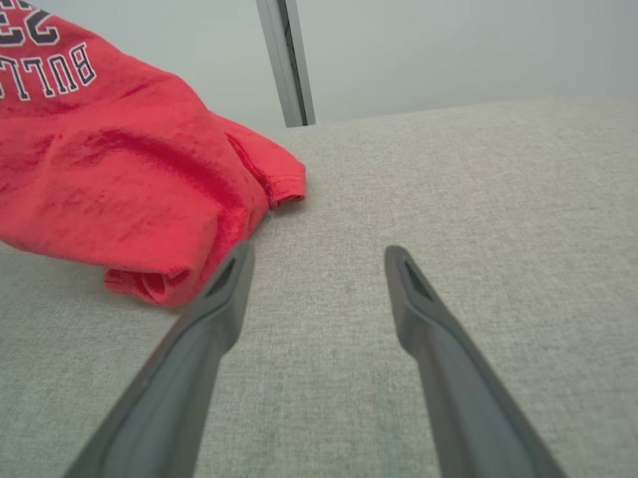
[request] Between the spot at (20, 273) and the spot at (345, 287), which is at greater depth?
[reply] the spot at (20, 273)
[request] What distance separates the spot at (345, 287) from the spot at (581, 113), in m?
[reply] 0.307 m
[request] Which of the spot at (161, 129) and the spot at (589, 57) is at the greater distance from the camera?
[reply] the spot at (589, 57)
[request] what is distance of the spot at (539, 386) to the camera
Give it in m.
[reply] 0.132 m
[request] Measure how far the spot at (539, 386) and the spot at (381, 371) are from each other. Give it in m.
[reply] 0.064 m
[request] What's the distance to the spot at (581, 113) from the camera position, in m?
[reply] 0.306 m
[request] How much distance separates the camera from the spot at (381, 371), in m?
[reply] 0.147 m
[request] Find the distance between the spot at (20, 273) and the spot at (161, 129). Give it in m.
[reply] 0.171 m
